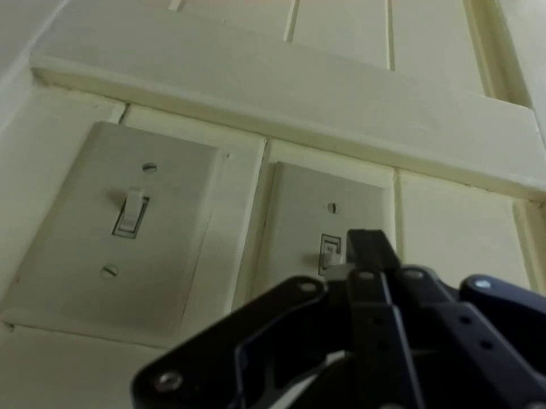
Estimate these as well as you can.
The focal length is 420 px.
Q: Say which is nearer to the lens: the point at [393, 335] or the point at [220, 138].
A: the point at [393, 335]
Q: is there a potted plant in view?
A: no, there's no potted plant in view.
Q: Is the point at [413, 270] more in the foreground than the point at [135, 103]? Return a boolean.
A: true
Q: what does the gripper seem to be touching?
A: the light switch on the right
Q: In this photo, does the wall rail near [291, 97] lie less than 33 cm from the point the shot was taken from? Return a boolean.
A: true
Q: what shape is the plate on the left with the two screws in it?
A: rectangular
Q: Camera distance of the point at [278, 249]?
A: 20.7 cm
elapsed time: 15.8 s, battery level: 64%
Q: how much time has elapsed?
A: 15.8 seconds have elapsed.
